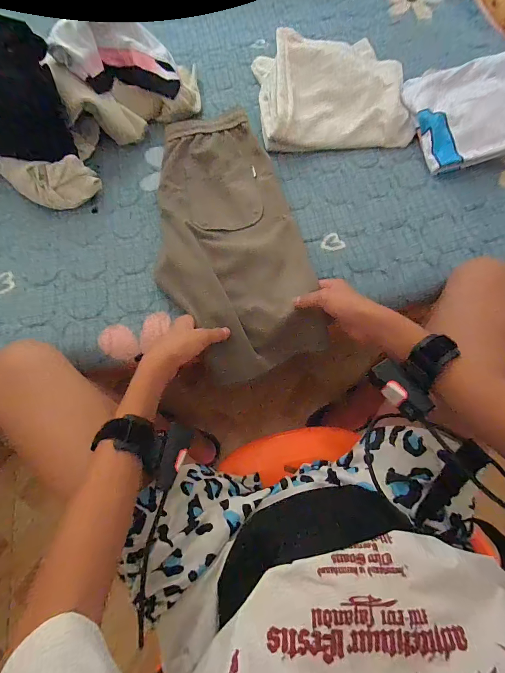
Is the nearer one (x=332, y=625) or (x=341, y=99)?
(x=332, y=625)

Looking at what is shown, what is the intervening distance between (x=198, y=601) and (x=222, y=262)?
43.1 centimetres

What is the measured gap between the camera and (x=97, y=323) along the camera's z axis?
1.643 feet

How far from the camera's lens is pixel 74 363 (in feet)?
1.567

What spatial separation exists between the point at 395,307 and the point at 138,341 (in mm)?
408

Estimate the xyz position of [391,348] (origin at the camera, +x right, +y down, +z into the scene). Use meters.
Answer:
(0.163, 0.015, 0.382)

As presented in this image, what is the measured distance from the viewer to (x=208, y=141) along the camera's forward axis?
0.606 m

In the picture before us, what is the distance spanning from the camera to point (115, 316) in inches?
19.94

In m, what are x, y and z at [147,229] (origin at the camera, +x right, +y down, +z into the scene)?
(-0.183, -0.187, 0.568)

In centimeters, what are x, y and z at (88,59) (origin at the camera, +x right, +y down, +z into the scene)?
(-28.1, -47.6, 55.8)

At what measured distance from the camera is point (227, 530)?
1.231 feet

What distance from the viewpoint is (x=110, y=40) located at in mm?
584

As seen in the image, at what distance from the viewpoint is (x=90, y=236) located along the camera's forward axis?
1.855ft

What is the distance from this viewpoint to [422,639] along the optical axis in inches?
9.86

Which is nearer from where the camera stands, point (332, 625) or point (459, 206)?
point (332, 625)

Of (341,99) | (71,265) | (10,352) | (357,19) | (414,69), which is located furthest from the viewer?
(357,19)

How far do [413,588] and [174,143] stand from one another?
0.723 m

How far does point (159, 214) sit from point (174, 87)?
26.9cm

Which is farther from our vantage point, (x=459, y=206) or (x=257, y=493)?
(x=459, y=206)

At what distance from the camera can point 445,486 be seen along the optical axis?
381 millimetres

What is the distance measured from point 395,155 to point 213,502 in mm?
682

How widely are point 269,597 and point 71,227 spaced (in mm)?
611

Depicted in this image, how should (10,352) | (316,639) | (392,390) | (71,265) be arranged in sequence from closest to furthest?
(316,639), (392,390), (10,352), (71,265)
